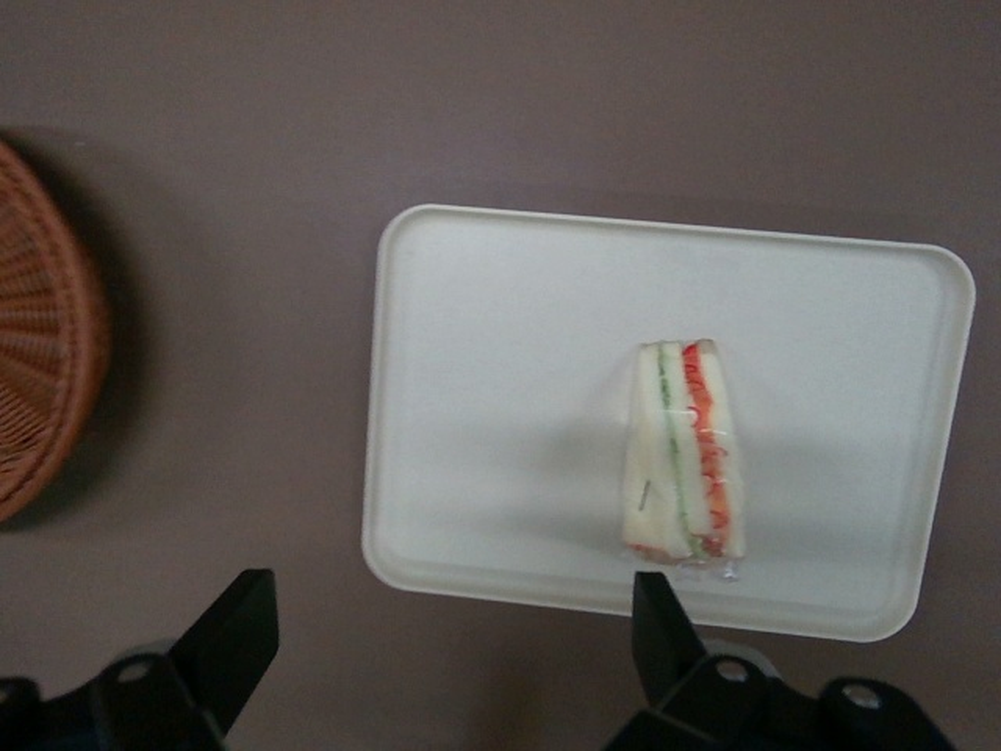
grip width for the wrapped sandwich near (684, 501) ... 6.9 cm
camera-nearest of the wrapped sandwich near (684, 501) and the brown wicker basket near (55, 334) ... The wrapped sandwich
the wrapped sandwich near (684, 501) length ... 13.9 cm
